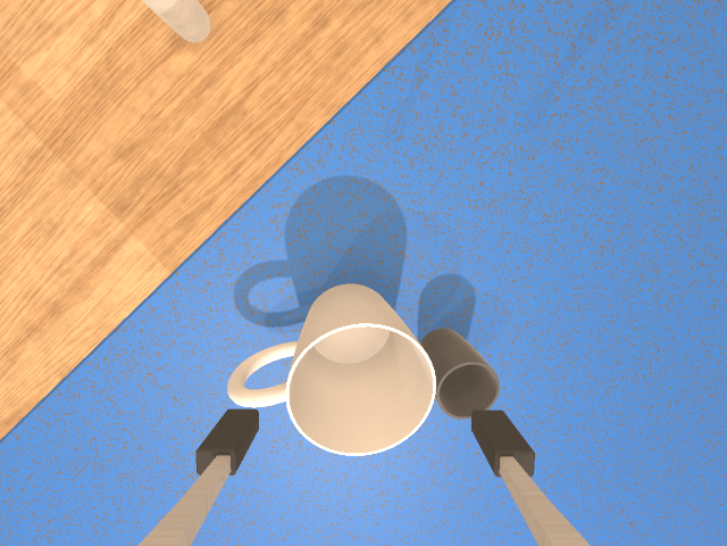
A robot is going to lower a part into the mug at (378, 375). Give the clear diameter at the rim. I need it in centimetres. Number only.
7.9
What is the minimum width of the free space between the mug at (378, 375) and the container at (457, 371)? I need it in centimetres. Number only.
1.8
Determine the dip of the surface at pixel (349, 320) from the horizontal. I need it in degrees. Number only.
88
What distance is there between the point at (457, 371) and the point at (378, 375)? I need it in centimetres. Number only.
6.9
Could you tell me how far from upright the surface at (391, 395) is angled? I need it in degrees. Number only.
5
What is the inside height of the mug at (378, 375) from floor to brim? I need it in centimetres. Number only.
8.6
